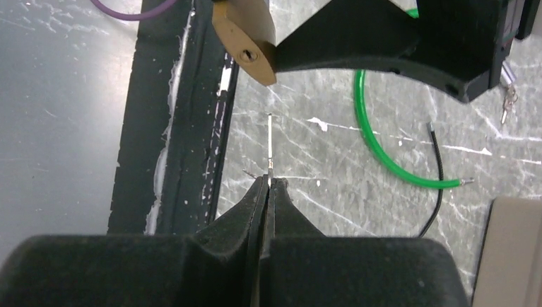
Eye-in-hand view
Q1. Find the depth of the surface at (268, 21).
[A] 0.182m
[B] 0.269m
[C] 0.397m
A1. A

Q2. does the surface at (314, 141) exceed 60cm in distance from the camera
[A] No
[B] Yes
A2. A

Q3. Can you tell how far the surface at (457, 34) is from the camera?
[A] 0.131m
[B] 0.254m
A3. A

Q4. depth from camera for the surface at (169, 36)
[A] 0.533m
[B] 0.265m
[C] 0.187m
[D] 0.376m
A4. D

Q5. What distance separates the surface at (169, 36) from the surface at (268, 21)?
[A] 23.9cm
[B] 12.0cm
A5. A

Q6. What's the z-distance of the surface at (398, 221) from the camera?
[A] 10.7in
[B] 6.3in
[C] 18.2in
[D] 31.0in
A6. C

